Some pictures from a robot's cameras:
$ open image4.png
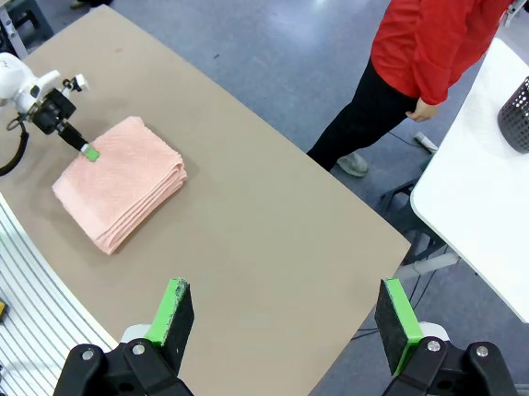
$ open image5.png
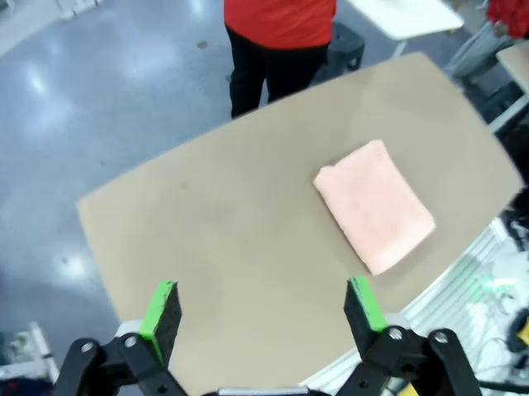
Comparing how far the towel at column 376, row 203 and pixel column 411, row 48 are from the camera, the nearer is the towel at column 376, row 203.
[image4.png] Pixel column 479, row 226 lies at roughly 804 mm from the camera.
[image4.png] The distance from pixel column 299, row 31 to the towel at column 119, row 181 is 1956 mm.
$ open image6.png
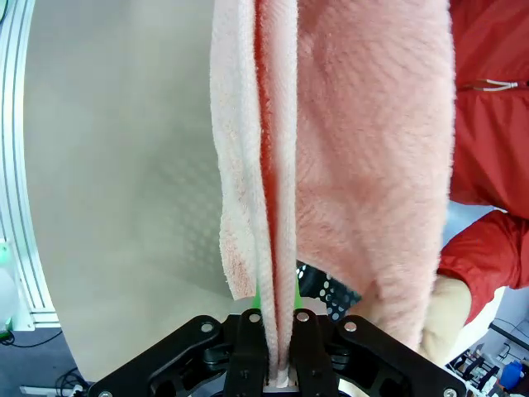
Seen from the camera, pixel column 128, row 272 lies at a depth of 495 mm.
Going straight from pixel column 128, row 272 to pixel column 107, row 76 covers 343 mm.
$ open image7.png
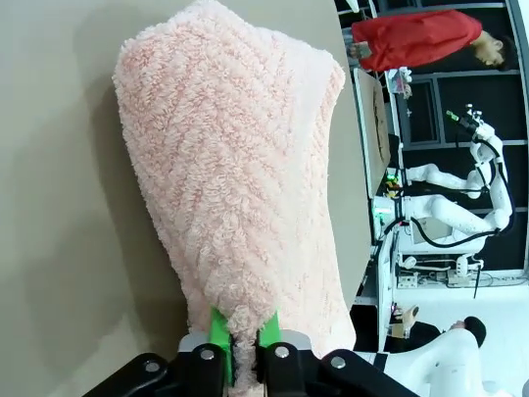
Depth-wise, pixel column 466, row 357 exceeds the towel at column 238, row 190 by 466 mm.
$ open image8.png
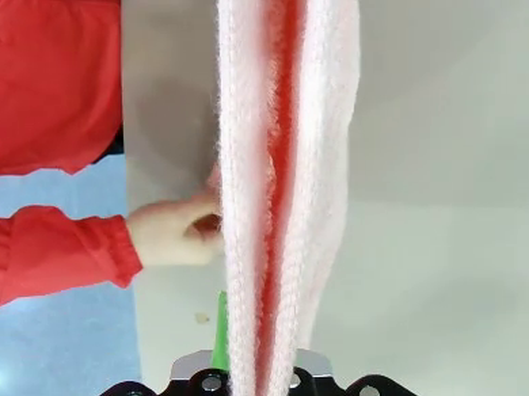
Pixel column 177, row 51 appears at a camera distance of 541 mm.
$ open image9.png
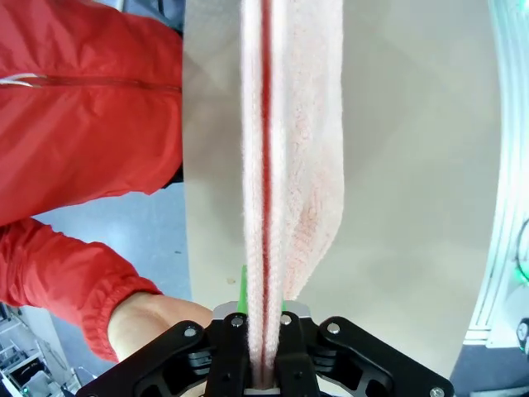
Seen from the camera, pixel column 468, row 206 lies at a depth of 425 mm.
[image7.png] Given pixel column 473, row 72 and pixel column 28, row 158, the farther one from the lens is pixel column 473, row 72.
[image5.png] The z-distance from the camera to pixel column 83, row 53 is 1897 mm.
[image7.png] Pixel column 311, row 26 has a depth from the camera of 458 mm.
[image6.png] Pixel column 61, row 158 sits 411 mm from the camera.
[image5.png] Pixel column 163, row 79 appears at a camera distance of 1817 mm.
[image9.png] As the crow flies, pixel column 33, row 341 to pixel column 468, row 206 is 4903 mm.
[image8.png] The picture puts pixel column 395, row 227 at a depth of 505 mm.
